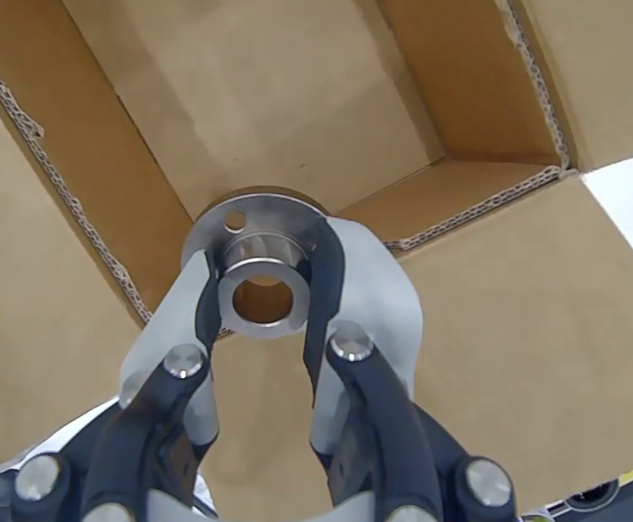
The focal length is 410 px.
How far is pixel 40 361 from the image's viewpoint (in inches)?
7.85

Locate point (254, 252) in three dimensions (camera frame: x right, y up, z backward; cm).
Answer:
(-1.9, 0.3, -11.7)

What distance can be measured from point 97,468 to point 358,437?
0.05 metres

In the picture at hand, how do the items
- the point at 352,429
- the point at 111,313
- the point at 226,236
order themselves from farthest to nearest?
the point at 111,313, the point at 226,236, the point at 352,429

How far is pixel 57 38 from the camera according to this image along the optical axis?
261mm

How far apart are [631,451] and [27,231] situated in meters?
0.29

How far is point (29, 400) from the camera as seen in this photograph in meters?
0.20

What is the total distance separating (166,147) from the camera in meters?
0.34

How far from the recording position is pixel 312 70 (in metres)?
0.32

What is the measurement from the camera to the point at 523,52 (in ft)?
0.61

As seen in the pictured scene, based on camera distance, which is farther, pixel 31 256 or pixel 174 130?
pixel 174 130

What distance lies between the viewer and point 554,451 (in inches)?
6.81

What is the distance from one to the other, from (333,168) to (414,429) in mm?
291

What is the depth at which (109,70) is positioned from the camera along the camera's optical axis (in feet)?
1.03

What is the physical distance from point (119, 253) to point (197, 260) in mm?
127

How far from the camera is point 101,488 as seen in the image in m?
0.06

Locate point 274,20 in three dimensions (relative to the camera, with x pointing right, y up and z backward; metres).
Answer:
(-0.035, 0.191, -0.312)

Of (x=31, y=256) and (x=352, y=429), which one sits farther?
(x=31, y=256)

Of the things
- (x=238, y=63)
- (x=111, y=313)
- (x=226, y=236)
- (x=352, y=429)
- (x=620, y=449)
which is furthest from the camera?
(x=238, y=63)

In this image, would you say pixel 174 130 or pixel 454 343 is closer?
pixel 454 343

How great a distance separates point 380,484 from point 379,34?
0.34 metres

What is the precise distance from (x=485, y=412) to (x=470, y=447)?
0.055 ft

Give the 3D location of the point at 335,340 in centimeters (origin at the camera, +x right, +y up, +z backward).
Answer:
(0.3, -1.7, -9.0)
